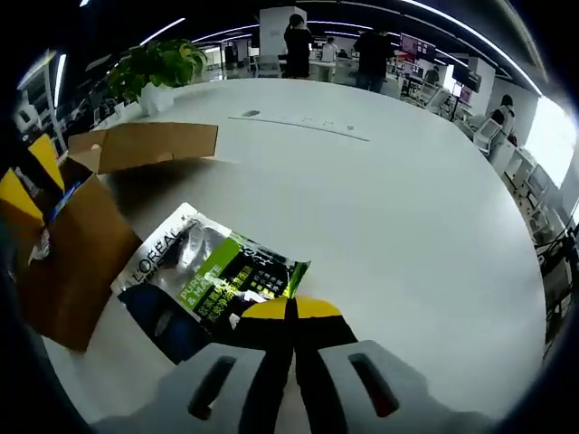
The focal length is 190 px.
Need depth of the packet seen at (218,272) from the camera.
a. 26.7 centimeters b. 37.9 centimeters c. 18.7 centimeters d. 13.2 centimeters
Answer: d
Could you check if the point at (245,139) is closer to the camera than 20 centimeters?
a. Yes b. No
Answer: b
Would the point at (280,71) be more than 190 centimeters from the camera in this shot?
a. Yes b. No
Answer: a
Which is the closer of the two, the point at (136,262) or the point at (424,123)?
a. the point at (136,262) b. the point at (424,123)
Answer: a
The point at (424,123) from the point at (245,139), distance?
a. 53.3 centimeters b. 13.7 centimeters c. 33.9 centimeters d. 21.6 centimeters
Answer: a
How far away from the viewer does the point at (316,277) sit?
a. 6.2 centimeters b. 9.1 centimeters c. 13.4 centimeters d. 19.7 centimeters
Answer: c
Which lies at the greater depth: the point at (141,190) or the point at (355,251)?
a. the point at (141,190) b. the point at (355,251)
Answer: a
